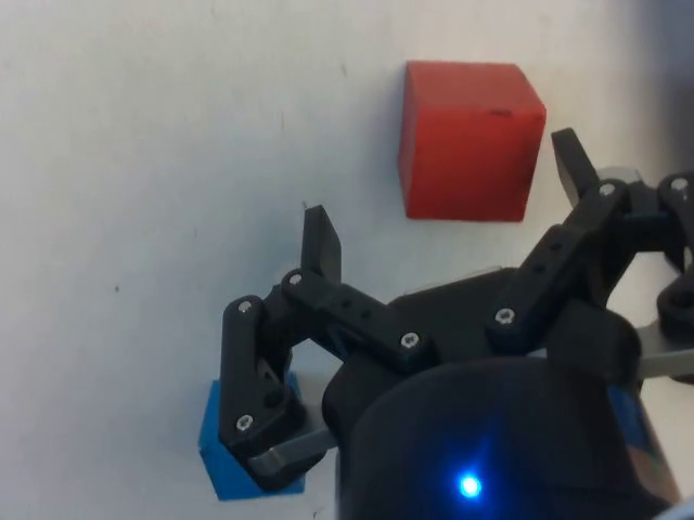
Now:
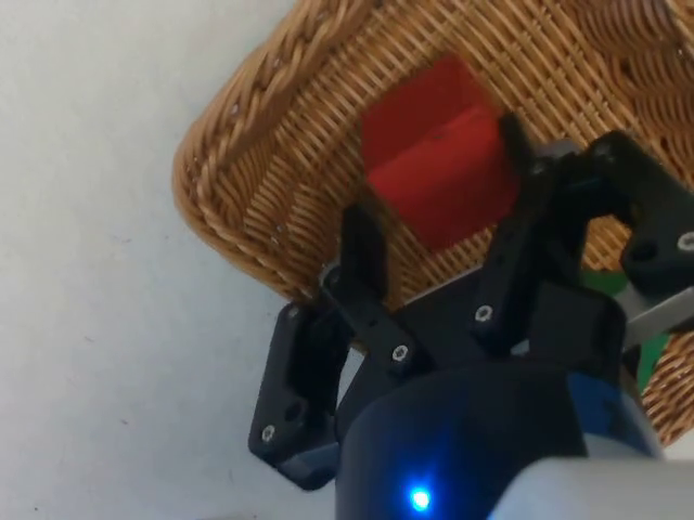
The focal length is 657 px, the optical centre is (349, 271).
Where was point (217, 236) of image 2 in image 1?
out of view
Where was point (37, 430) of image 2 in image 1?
[196, 177]
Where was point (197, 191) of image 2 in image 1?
out of view
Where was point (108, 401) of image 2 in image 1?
[307, 170]
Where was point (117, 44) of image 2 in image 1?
out of view
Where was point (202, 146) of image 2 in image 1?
out of view
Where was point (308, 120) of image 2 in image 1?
out of view
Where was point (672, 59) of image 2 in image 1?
out of view
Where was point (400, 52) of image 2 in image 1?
out of view
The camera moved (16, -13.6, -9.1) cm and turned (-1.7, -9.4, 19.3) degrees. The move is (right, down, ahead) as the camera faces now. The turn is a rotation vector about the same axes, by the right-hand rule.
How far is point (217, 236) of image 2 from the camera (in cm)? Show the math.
Match in image 1: out of view, so can't triangulate
Estimated depth ~ 26.0 cm
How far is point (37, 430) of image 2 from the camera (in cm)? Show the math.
Match in image 1: (196, 177)
Lens distortion: small
Corrected for the turn = (196, 177) rotated by (1.7, 9.4, -19.3) degrees = (279, 197)
Shift in x = 279 - 37 = 242 px
Pixels from centre = 279 - 349 = -70 px
Depth = (focal length * move right - pixels from centre * move ahead) / shift = (657 * 16 - (-70) * (-9.1)) / 242 = (10512 - 637) / 242 = 9875 / 242 = 40.8 cm
